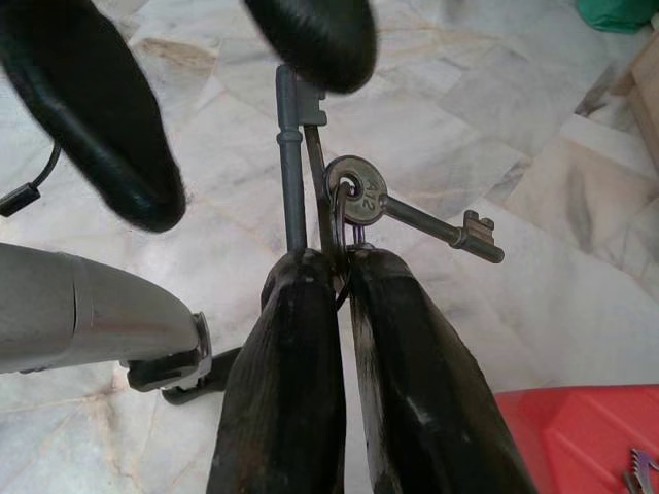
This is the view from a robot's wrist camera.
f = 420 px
Query: Which is nearer to us in this shot, the spot at column 252, row 119 or the spot at column 94, row 477?
A: the spot at column 94, row 477
B: the spot at column 252, row 119
Result: A: the spot at column 94, row 477
Query: The spot at column 548, row 455 is how far from the camera?
A: 24 cm
B: 16 cm
C: 11 cm
D: 37 cm
Result: D: 37 cm
Query: What distance separates the spot at column 40, row 395 from the camera?
A: 82 cm
B: 42 cm
Result: A: 82 cm
Query: checking depth order, the spot at column 481, row 384 or the spot at column 629, row 321 nearer the camera?
A: the spot at column 629, row 321
B: the spot at column 481, row 384
Result: B: the spot at column 481, row 384
Query: If I'm looking through this camera, how far away is the spot at column 48, row 393?
A: 43 cm
B: 23 cm
C: 82 cm
Result: C: 82 cm
